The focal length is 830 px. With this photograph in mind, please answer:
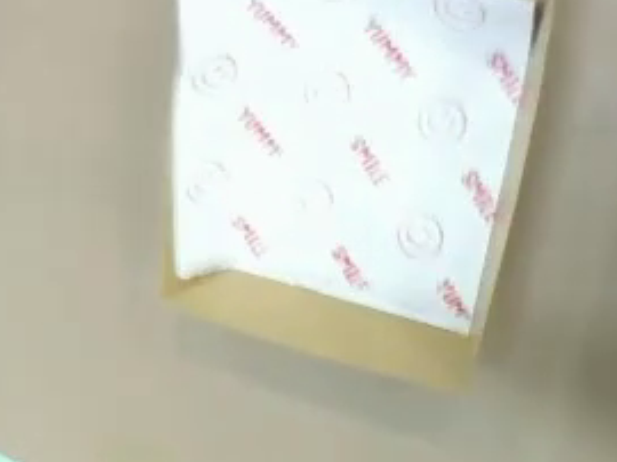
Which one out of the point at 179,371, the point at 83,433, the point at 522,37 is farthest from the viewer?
the point at 83,433

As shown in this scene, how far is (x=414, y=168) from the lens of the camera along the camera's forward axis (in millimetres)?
300

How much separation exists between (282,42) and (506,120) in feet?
0.284

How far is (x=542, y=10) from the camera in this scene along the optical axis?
0.266m

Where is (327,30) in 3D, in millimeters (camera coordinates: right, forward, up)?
(6, 297, 73)

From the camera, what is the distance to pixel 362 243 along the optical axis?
31.5 cm

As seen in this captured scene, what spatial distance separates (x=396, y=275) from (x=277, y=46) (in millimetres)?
97

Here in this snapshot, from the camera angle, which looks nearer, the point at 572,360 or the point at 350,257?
the point at 572,360

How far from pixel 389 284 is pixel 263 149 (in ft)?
0.233

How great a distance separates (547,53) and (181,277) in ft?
0.537

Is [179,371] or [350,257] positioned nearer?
[350,257]

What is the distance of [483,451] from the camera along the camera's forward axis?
310 millimetres

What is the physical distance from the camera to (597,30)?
0.265m

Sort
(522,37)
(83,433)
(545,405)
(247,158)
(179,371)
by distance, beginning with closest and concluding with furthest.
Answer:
(522,37) → (545,405) → (247,158) → (179,371) → (83,433)

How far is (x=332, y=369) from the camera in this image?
12.98 inches

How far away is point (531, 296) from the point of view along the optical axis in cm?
29.1

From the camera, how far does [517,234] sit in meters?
0.289

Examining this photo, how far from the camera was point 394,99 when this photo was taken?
11.71 inches

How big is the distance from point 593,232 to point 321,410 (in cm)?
13.4

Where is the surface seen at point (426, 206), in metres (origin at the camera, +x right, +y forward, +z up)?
(0.043, 0.301, 0.009)

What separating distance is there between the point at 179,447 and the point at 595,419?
0.190 m

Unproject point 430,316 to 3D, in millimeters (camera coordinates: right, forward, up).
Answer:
(46, 309, -32)

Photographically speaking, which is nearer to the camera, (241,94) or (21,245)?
(241,94)
